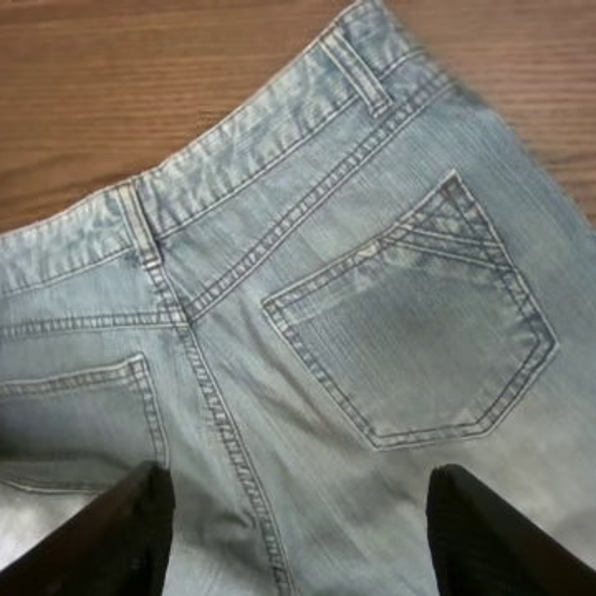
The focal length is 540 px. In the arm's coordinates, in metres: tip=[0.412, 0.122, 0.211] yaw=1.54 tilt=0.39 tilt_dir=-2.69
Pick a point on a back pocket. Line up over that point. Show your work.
Back pocket: at (414, 328)
Spot straight below the gripper: (371, 325)
Gap right in the image ≈ 0.024 m
Gap up in the image ≈ 0.000 m
Image right, in the arm's axes = (cos(yaw), sin(yaw)) = (cos(1.54), sin(1.54)) = (0.031, 1.000)
Image up, in the arm's axes = (-sin(yaw), cos(yaw)) = (-1.000, 0.031)
Move = gap right * image right + gap up * image up = 0.024 * (0.031, 1.000) + 0.000 * (-1.000, 0.031) = (0.001, 0.024) m
Target = tip + move = (0.412, 0.122) + (0.001, 0.024) = (0.413, 0.146) m
Distance to move = sqrt(0.001^2 + 0.024^2) = 0.024 m
Lined up before moving (within 0.02 m)? 0.024 >= 0.02, so no
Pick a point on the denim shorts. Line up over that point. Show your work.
Denim shorts: at (330, 312)
Spot straight below the gripper: (371, 325)
Gap right in the image ≈ -0.024 m
Gap up in the image ≈ 0.007 m
Image right, in the arm's axes = (cos(yaw), sin(yaw)) = (cos(1.54), sin(1.54)) = (0.031, 1.000)
Image up, in the arm's axes = (-sin(yaw), cos(yaw)) = (-1.000, 0.031)
Move = gap right * image right + gap up * image up = -0.024 * (0.031, 1.000) + 0.007 * (-1.000, 0.031) = (-0.008, -0.024) m
Target = tip + move = (0.412, 0.122) + (-0.008, -0.024) = (0.404, 0.098) m
Distance to move = sqrt((-0.008)^2 + (-0.024)^2) = 0.025 m
Lined up before moving (within 0.02 m)? 0.025 >= 0.02, so no
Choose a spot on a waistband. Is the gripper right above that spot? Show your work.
Waistband: at (14, 262)
Spot straight below the gripper: (371, 325)
Gap right in the image ≈ -0.237 m
Gap up in the image ≈ 0.035 m
Image right, in the arm's axes = (cos(yaw), sin(yaw)) = (cos(1.54), sin(1.54)) = (0.031, 1.000)
Image up, in the arm's axes = (-sin(yaw), cos(yaw)) = (-1.000, 0.031)
Move = gap right * image right + gap up * image up = -0.237 * (0.031, 1.000) + 0.035 * (-1.000, 0.031) = (-0.042, -0.236) m
Target = tip + move = (0.412, 0.122) + (-0.042, -0.236) = (0.370, -0.114) m
Distance to move = sqrt((-0.042)^2 + (-0.236)^2) = 0.240 m
Lined up (within 0.02 m)? 0.240 >= 0.02, so no
